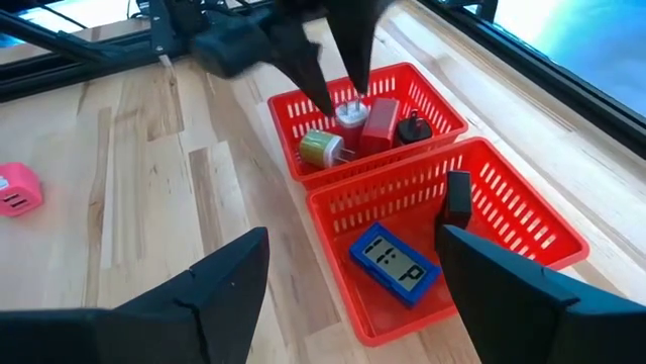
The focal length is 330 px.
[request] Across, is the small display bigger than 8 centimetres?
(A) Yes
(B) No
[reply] (B)
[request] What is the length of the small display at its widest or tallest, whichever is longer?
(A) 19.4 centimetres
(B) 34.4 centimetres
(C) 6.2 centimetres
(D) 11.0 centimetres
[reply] (C)
